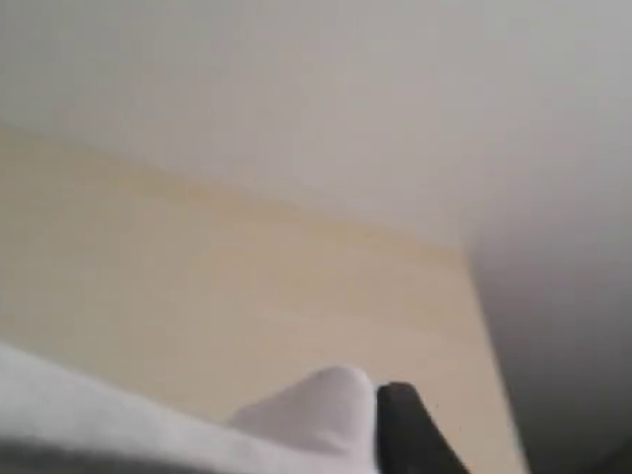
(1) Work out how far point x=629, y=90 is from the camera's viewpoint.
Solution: 69.5 centimeters
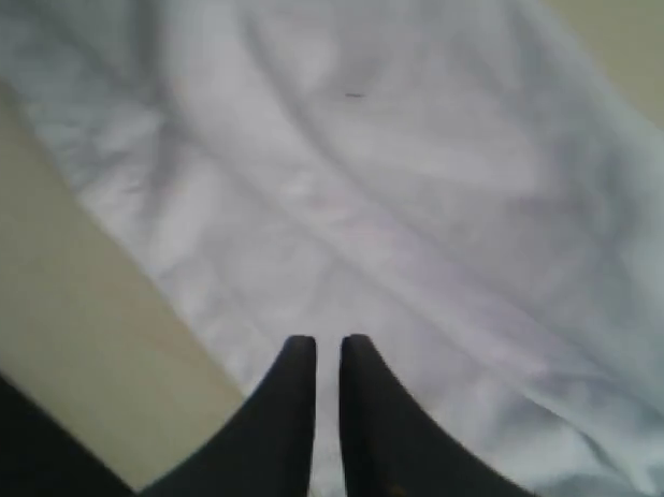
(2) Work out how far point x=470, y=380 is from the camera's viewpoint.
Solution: 21.3 centimeters
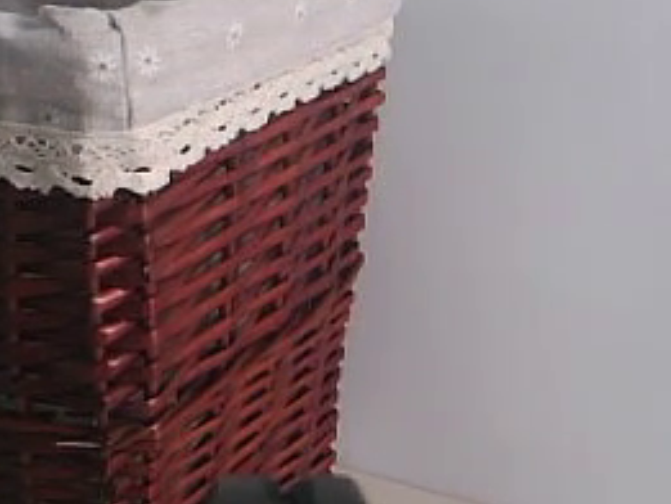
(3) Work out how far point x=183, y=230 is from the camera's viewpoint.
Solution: 48.1 centimeters
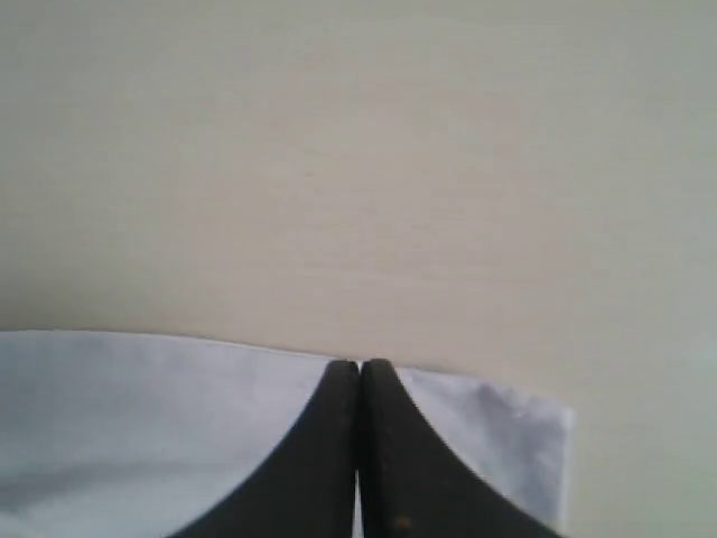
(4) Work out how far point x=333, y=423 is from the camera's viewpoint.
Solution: 8.9 centimeters
